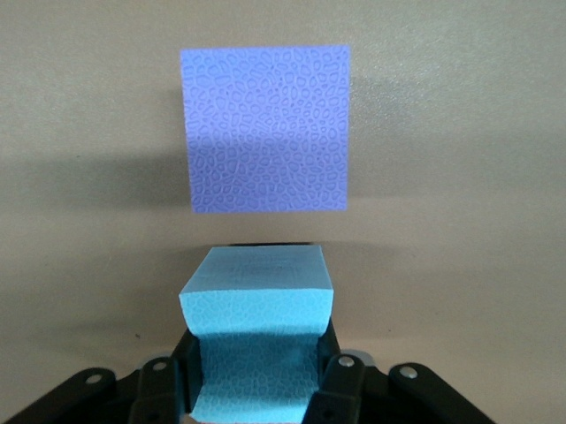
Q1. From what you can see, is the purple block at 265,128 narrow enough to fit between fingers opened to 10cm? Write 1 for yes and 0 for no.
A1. 1

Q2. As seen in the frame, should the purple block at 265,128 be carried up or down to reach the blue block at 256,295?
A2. down

